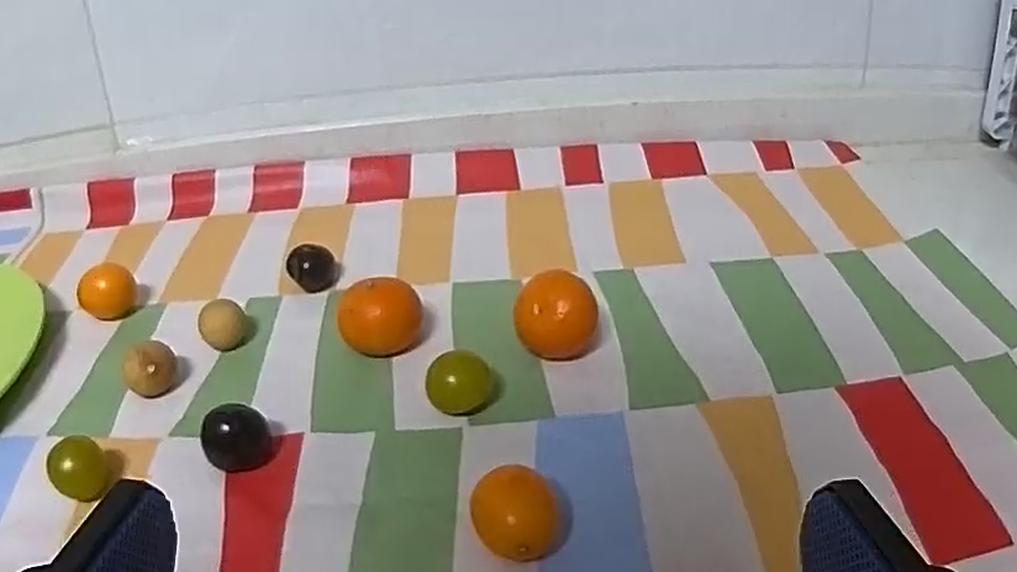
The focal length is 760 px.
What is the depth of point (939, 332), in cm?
34.9
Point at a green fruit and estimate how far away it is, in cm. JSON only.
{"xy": [459, 381], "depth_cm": 32.3}
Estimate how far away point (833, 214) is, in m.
0.46
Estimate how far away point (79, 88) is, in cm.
50.7
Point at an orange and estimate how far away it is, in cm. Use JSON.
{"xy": [554, 314], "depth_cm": 34.5}
